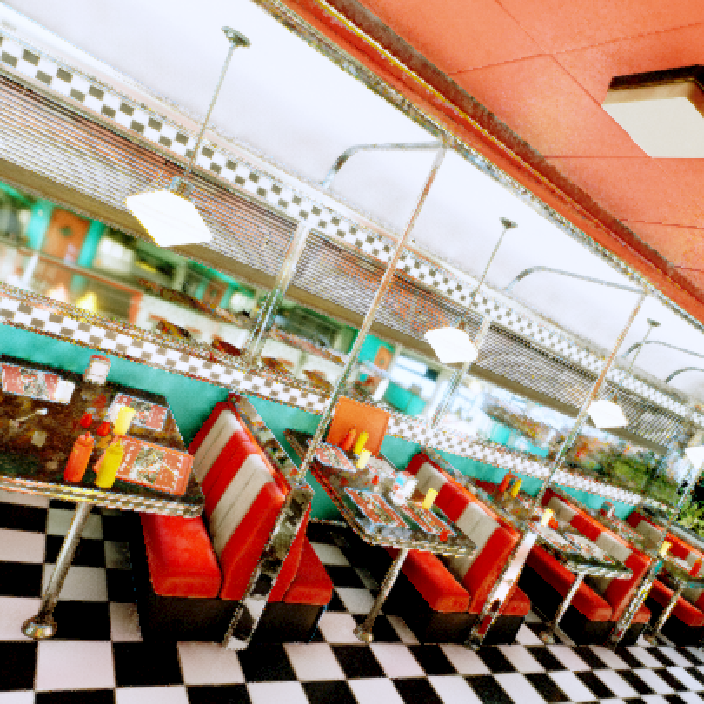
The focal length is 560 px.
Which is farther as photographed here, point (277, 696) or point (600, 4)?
point (277, 696)

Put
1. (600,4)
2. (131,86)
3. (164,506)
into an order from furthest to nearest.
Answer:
(131,86) → (164,506) → (600,4)

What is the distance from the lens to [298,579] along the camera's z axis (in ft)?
11.2

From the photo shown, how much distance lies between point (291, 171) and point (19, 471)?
8.60 ft

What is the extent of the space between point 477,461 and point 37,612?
13.6ft

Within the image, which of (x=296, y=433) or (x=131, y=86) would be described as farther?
(x=296, y=433)

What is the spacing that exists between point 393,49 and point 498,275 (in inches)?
119

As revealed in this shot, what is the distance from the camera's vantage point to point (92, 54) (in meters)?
3.65

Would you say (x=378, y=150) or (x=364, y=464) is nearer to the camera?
(x=378, y=150)

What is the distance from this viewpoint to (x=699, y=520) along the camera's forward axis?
6.74 m

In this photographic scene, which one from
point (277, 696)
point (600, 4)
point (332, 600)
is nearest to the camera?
point (600, 4)

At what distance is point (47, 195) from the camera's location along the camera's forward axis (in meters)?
3.80

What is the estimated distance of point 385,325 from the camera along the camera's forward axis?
493cm

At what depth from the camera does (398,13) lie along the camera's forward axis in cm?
224

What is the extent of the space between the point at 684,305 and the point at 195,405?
3.65 m

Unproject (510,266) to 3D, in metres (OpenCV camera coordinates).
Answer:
(1.47, -0.76, 5.09)

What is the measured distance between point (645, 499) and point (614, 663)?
311 centimetres

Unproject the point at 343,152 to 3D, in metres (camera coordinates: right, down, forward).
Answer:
(-0.03, -1.38, 4.17)

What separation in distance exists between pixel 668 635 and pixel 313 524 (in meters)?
4.58

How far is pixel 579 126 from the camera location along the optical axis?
7.63 feet

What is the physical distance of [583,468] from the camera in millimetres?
6666

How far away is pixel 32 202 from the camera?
3.85m

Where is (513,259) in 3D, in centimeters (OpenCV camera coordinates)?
(148, -81, 500)
